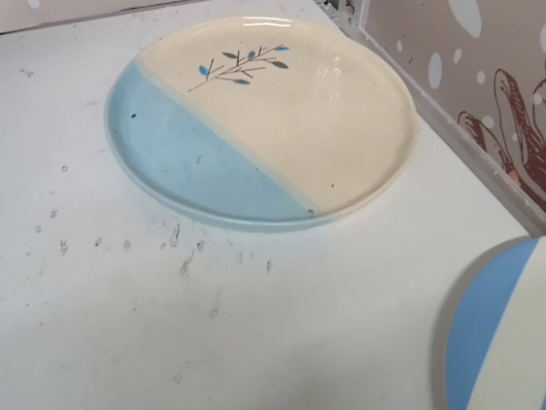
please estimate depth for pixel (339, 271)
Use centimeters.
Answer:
~24.5 cm
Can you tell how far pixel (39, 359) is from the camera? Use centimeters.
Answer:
~20.7 cm
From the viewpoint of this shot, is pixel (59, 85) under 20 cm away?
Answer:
nope
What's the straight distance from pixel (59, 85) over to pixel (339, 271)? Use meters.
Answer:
~0.243 m
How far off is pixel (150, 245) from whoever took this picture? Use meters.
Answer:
~0.250 m
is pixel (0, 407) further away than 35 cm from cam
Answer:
nope
